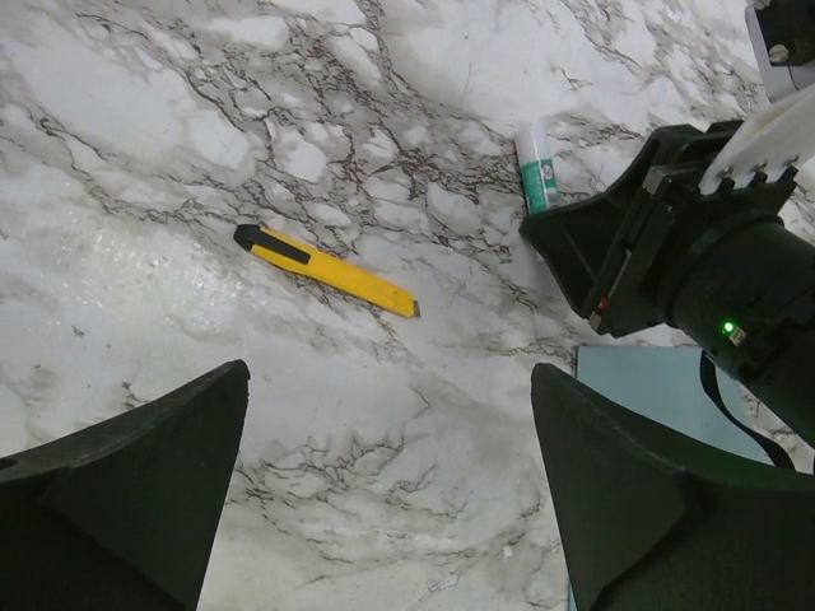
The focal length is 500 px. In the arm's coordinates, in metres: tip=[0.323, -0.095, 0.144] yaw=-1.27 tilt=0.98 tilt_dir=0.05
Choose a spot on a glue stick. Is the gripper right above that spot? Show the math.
Glue stick: at (539, 178)
Spot straight below the gripper: (313, 359)
Error right in the picture ≈ 0.132 m
Error up in the picture ≈ 0.110 m
Picture right, in the arm's axes = (cos(yaw), sin(yaw)) = (cos(-1.27), sin(-1.27)) = (0.296, -0.955)
Picture up, in the arm's axes = (-sin(yaw), cos(yaw)) = (0.955, 0.296)
Move = error right × picture right + error up × picture up = 0.132 × (0.296, -0.955) + 0.110 × (0.955, 0.296) = (0.144, -0.093) m
Goal = tip + move = (0.323, -0.095) + (0.144, -0.093) = (0.467, -0.188) m
Length of the move = √(0.144² + (-0.093)²) = 0.171 m
Lined up (within 0.02 m)? 0.171 ≥ 0.02, so no
